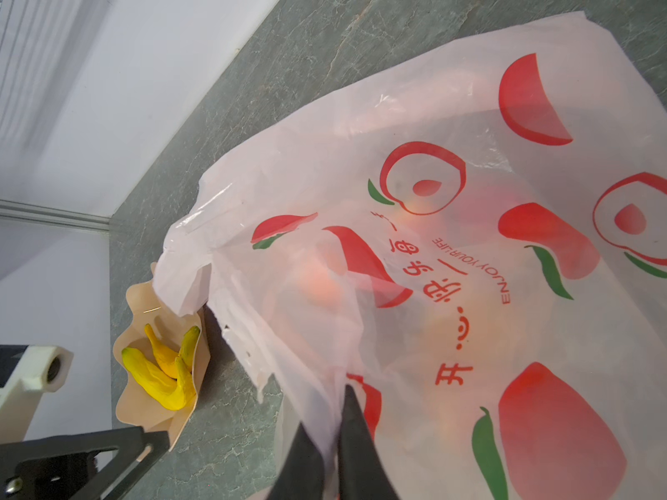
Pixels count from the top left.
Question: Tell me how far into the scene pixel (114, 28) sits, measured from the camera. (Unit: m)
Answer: 0.431

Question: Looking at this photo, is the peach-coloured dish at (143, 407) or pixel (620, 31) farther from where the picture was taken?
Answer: peach-coloured dish at (143, 407)

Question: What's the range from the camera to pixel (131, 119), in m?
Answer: 0.561

